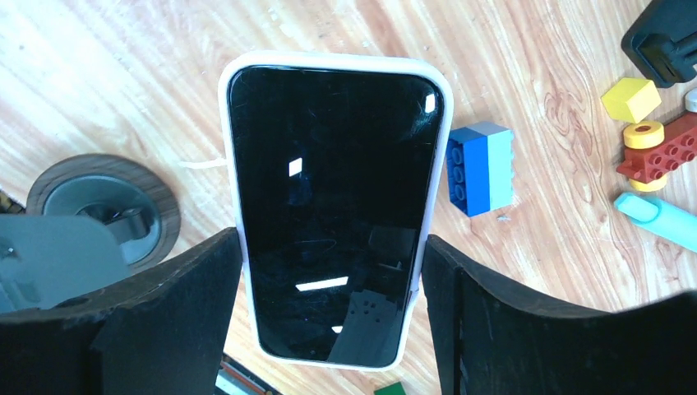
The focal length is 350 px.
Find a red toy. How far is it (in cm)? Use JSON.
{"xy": [662, 152], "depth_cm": 30.4}
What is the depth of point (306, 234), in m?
0.137
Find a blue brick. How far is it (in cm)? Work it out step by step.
Pixel: (479, 169)
Edges: (466, 127), (469, 215)
Apparent span = sqrt((469 - 466)^2 + (215 - 127)^2) = 88 px
Actual span: about 6.9 cm
Distance = focal length * actual span / apparent span = 350 * 6.9 / 88 = 27.4 cm
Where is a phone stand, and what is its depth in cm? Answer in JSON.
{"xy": [99, 206], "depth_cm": 23.3}
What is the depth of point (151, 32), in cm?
21.3
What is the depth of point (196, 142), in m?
0.244
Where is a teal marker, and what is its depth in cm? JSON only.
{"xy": [657, 220], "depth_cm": 33.7}
